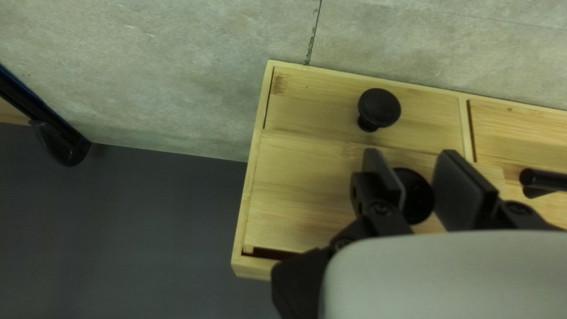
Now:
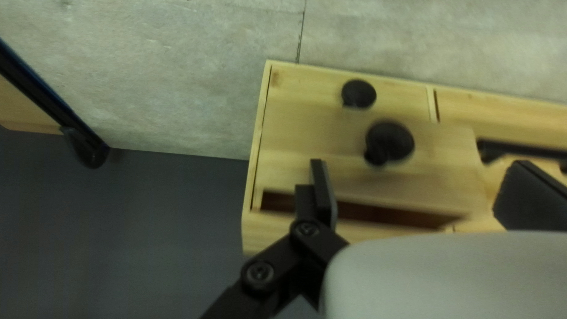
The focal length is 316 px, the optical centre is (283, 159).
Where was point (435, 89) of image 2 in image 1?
[469, 100]
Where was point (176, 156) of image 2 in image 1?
[165, 155]
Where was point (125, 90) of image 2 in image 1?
[102, 83]
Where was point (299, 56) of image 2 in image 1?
[311, 52]
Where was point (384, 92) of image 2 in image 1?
[408, 102]
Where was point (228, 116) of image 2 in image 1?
[223, 116]
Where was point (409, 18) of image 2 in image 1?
[455, 11]
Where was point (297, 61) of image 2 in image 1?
[307, 59]
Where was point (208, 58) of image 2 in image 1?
[200, 50]
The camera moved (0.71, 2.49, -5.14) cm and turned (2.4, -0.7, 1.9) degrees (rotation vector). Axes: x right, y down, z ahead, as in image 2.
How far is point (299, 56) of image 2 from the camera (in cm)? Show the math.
Match in image 1: (311, 52)
Lens distortion: small
Corrected for the turn = (311, 52) rotated by (-2.4, 0.7, -1.9) degrees = (311, 66)
Parallax in x = 311 - 299 = 12 px
Pixels from centre = 311 - 283 = 28 px
Depth = (focal length * move right - pixels from centre * move ahead) / parallax = (316 * 0.71 - 28 * (-5.14)) / 12 = (224.36 - (-143.92)) / 12 = 368.28 / 12 = 30.7 cm
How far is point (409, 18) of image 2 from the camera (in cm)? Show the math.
Match in image 1: (455, 11)
Lens distortion: small
Corrected for the turn = (455, 11) rotated by (-2.4, 0.7, -1.9) degrees = (452, 20)
Parallax in x = 452 - 409 = 43 px
Pixels from centre = 452 - 283 = 169 px
Depth = (focal length * move right - pixels from centre * move ahead) / parallax = (316 * 0.71 - 169 * (-5.14)) / 43 = (224.36 - (-868.66)) / 43 = 1093.02 / 43 = 25.4 cm
